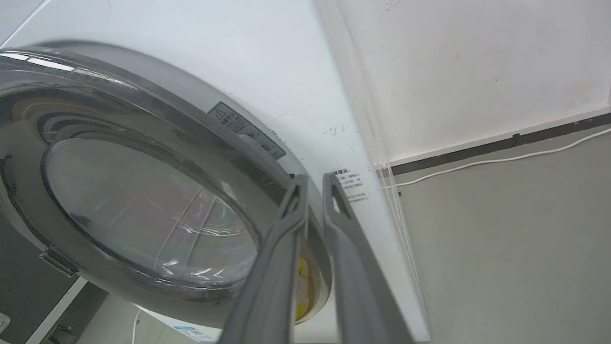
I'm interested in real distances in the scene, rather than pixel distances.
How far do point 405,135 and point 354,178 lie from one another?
62.4 centimetres

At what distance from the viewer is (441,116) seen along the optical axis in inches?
28.60

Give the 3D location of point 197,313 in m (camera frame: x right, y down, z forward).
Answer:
(-0.184, 0.241, 0.419)

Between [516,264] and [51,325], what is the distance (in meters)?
1.48

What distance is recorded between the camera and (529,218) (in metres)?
0.59

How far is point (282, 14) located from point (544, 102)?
0.86 metres

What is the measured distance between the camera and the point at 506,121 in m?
0.71

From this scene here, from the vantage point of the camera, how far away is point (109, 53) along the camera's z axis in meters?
0.18

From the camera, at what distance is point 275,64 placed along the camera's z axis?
178 mm

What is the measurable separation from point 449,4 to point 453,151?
0.43 m

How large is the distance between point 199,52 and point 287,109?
77mm

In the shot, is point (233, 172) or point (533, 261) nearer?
point (233, 172)

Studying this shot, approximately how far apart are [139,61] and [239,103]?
79mm

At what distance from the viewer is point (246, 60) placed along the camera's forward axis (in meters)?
0.18

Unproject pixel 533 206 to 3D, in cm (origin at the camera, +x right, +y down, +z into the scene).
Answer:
(58.6, 8.9, 60.5)

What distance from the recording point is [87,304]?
3.628 feet

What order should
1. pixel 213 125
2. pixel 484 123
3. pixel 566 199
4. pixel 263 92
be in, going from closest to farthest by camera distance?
1. pixel 213 125
2. pixel 263 92
3. pixel 566 199
4. pixel 484 123

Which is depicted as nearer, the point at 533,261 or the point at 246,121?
the point at 246,121

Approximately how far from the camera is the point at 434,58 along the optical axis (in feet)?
2.07

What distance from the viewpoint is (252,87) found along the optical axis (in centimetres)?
19.1

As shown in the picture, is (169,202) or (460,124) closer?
(169,202)

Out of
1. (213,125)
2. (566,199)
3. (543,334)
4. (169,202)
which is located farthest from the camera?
(566,199)

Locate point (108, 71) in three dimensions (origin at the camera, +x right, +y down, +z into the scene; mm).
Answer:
(-129, -66, 157)
